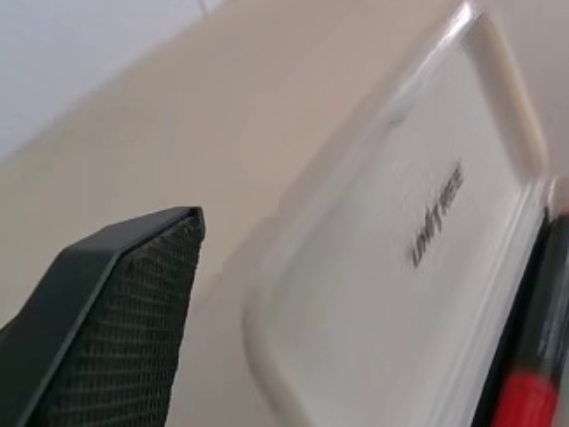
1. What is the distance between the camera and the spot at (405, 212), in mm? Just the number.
207
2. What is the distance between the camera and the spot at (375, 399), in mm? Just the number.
182
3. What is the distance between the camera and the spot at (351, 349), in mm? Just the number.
176
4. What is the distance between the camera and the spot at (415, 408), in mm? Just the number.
199
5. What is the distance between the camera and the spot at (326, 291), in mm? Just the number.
170
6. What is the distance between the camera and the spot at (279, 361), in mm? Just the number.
148
